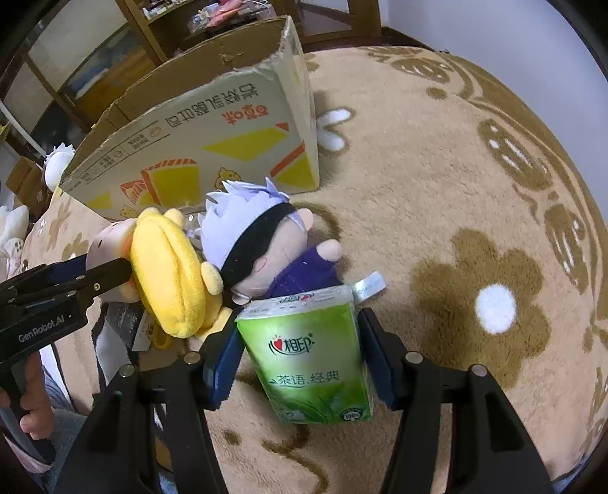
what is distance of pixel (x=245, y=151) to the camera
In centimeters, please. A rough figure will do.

13 centimeters

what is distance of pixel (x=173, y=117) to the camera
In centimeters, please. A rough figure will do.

10 centimeters

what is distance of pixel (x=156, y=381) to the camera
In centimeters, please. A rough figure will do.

6 centimeters

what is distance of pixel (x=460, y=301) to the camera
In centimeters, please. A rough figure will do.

12 centimeters

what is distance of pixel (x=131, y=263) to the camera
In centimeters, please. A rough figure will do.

14 centimeters

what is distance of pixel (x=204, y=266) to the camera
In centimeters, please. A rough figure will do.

12 centimeters

